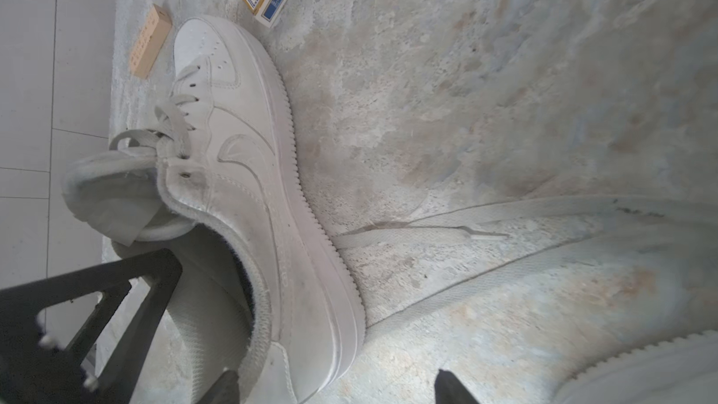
To point right at the small wooden block, I need to shift 21.6 centimetres left and 10.2 centimetres up.
Projected onto the approach axis, the distance from the fingertips to the small wooden block comes to 32.3 centimetres.
